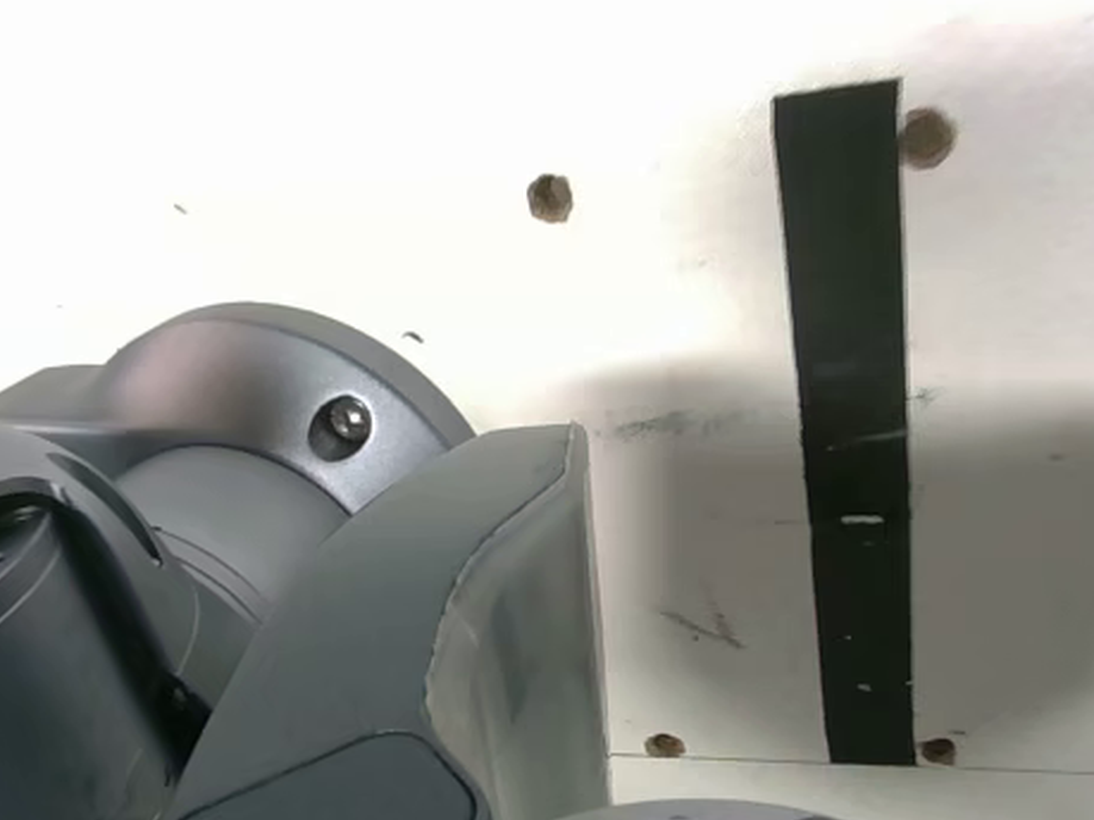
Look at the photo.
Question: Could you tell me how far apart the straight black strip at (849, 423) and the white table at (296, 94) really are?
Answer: 5 inches

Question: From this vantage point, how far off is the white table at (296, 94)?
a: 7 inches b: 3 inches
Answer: a

